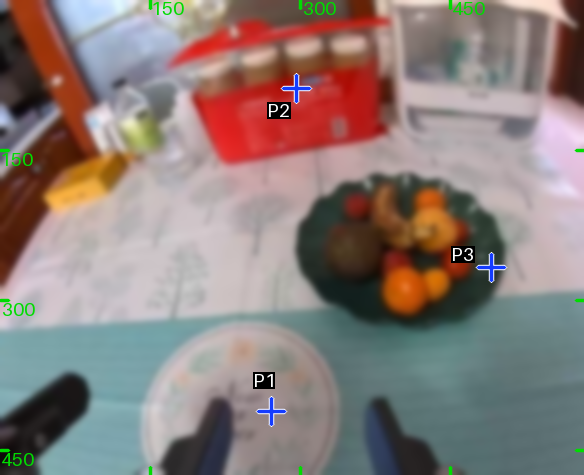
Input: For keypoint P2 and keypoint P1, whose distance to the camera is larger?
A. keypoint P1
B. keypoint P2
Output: B.
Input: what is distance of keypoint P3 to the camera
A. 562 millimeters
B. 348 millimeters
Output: B.
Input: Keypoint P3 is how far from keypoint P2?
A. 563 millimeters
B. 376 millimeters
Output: B.
